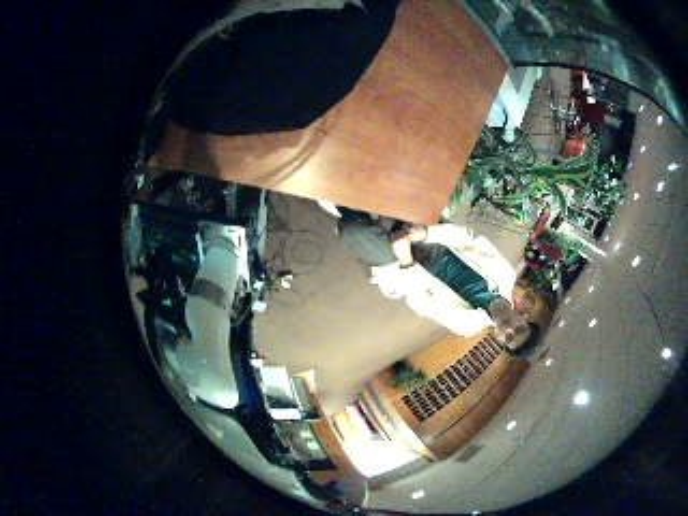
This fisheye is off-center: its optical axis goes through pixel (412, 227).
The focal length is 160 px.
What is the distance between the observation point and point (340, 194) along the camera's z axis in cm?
29.1

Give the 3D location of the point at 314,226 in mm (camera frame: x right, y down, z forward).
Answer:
(-680, -2, 1016)

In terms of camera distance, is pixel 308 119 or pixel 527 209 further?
pixel 527 209

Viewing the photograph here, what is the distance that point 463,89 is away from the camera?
1.022ft

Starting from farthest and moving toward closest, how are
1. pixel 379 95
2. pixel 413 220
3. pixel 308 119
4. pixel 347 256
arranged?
pixel 347 256
pixel 413 220
pixel 379 95
pixel 308 119

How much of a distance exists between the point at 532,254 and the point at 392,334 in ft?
16.742

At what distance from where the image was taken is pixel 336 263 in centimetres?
124.2

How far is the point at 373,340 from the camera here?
85.92 inches

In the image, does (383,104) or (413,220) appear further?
(413,220)

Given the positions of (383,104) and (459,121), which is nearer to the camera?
(383,104)

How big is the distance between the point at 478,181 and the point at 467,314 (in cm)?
62.1

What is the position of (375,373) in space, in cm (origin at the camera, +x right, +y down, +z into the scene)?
(-92.1, 356.2, 301.4)

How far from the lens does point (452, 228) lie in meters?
0.781

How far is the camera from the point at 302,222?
0.951 metres

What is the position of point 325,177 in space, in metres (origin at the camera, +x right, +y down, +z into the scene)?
(-0.156, -0.089, 0.260)

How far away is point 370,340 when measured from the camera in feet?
7.030

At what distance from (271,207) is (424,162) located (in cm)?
100.1

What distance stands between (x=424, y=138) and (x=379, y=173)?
129 mm

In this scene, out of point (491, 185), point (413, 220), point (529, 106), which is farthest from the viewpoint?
point (529, 106)

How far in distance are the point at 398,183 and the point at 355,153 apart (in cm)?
11.5

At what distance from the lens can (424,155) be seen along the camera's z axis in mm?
351

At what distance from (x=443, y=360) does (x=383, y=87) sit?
524.4 cm

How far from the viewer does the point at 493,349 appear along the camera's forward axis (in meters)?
3.977
